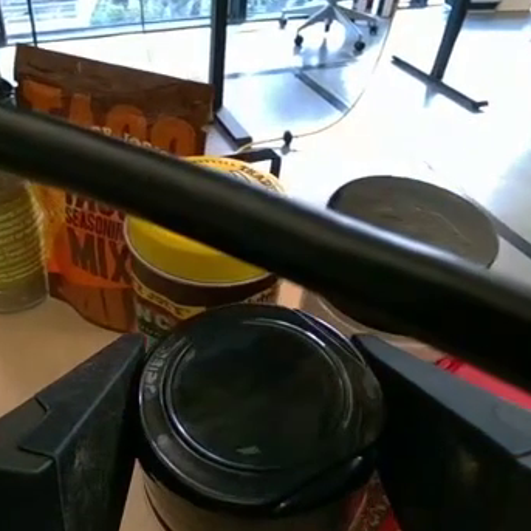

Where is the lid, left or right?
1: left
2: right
1
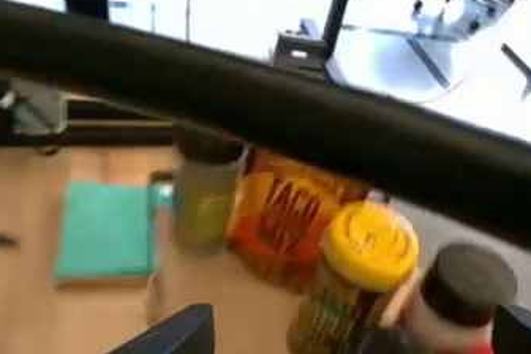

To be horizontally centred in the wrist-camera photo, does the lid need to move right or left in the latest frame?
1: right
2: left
2
